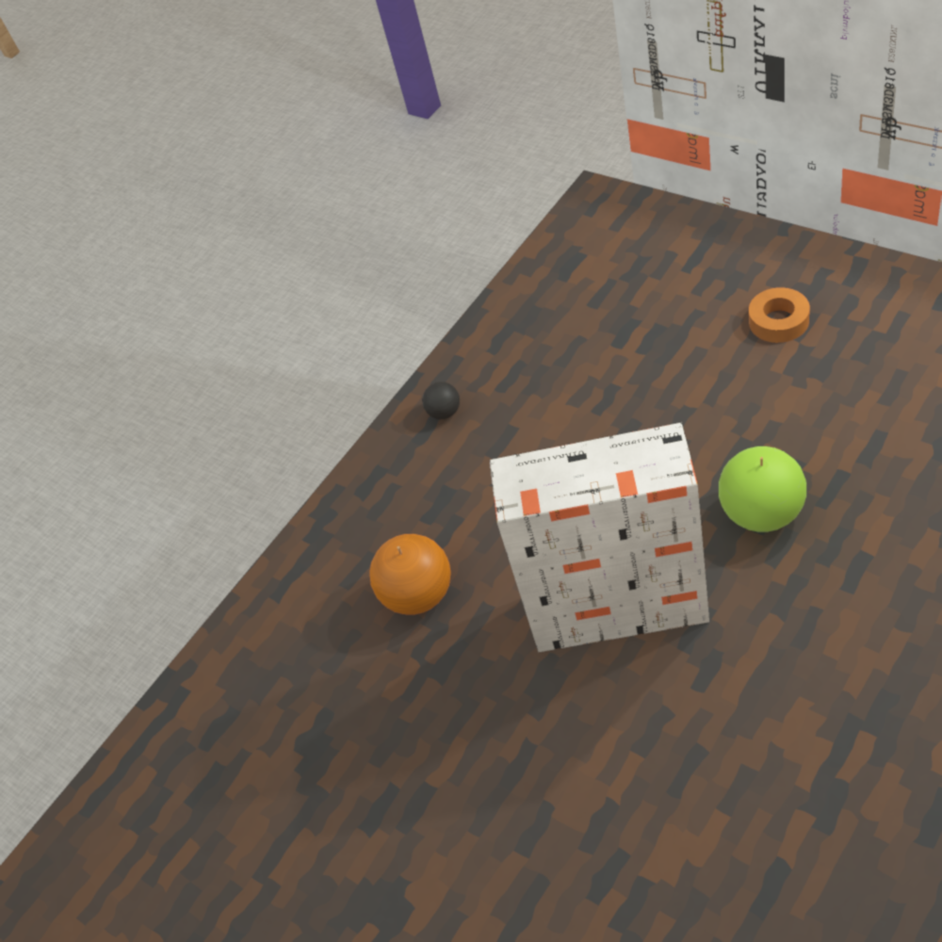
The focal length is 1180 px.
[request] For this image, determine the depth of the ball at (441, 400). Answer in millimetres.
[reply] It's about 1226mm away.
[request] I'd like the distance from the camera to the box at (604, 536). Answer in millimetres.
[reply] It's about 929mm away.
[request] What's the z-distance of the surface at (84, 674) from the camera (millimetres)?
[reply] 1984mm.
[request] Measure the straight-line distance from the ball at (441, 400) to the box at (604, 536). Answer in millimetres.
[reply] Somewhere around 349mm.
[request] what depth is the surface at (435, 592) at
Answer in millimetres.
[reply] It's roughly 1075mm from the lens.
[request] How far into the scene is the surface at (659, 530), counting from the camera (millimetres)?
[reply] Approximately 930mm.
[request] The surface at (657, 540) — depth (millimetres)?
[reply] 939mm.
